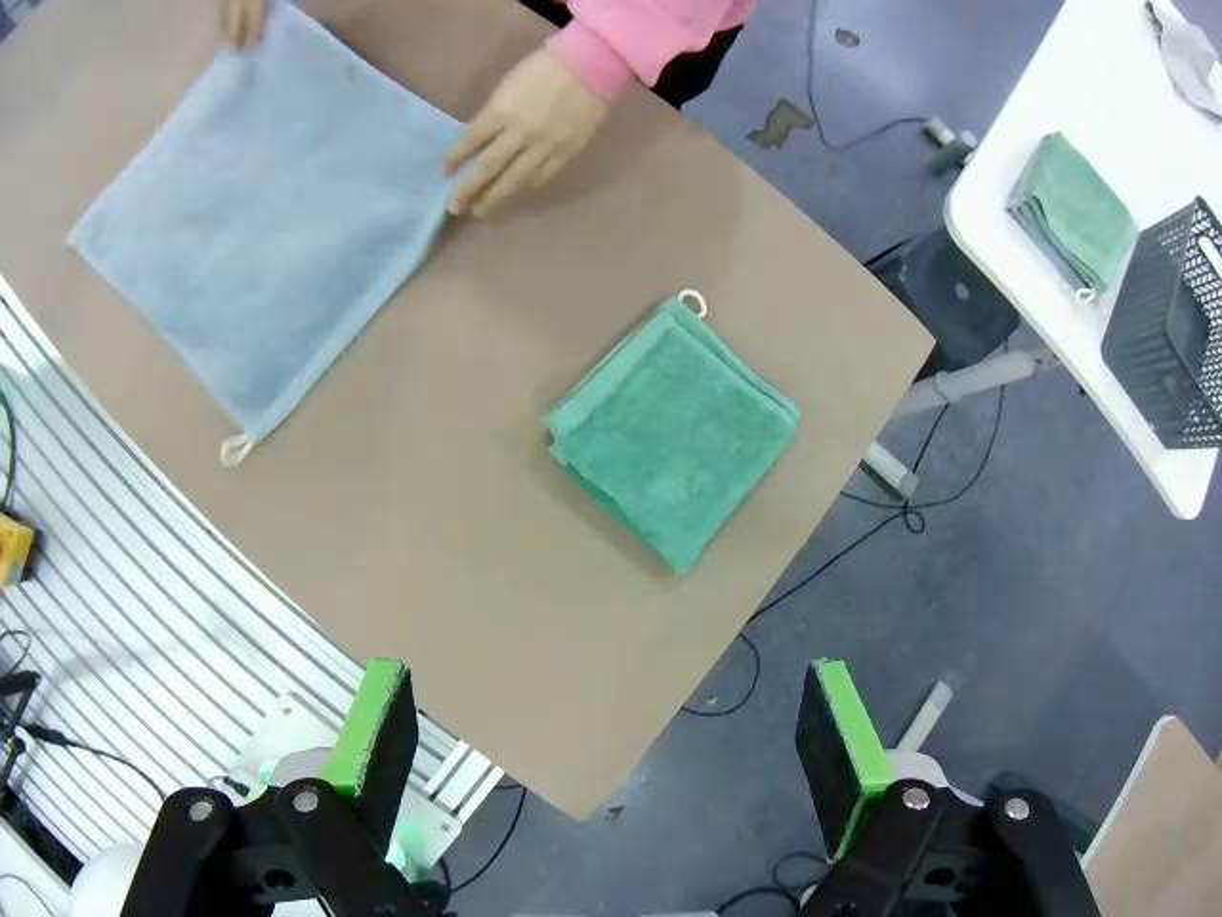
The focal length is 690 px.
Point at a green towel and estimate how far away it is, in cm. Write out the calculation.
Position in the image: (669, 430)
Endpoints: (604, 508), (739, 359)
Size in the image = √((739 − 604)² + (508 − 359)²) = 201 px
Physical size ≈ 18.1 cm
Distance = focal length × physical size ÷ size in the image = 690 × 18.1 ÷ 201 = 62.1 cm
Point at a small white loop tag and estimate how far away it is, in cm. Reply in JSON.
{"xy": [690, 297], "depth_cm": 62.7}
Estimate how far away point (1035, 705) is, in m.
1.647
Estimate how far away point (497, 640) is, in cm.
57.3
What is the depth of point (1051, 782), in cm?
164.5
